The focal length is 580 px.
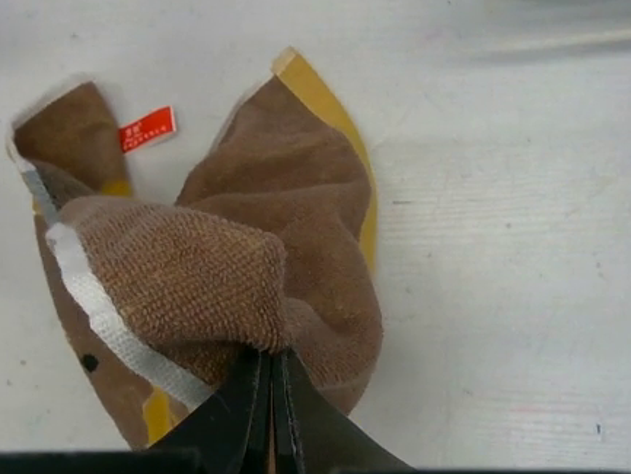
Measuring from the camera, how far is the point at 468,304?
284mm

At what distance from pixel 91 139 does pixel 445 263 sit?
0.643 ft

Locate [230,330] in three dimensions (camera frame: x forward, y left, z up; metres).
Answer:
(0.123, 0.018, -0.020)

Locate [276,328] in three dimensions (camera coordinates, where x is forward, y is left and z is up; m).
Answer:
(0.129, 0.009, -0.021)

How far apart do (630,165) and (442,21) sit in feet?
0.37

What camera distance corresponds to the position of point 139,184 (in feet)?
1.03

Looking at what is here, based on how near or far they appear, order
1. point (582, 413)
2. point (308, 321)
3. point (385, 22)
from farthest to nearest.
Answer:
point (385, 22)
point (582, 413)
point (308, 321)

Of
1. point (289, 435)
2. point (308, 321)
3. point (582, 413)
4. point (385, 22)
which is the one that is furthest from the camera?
point (385, 22)

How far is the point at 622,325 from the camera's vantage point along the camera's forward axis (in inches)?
10.79

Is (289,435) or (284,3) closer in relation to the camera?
(289,435)

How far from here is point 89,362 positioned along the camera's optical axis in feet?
0.91

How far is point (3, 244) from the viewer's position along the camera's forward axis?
32.2 centimetres

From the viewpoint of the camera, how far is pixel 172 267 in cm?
12.2

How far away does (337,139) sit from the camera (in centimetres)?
28.9

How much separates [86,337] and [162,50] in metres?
0.16

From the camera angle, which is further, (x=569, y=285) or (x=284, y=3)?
(x=284, y=3)

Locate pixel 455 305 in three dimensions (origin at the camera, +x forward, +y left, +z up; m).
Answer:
(0.285, -0.069, -0.034)

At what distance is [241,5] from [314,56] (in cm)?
5.0

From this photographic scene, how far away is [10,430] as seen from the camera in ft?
1.02

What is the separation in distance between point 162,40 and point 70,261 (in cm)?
22.9

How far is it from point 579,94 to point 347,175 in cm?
11.8

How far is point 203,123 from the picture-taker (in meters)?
0.31
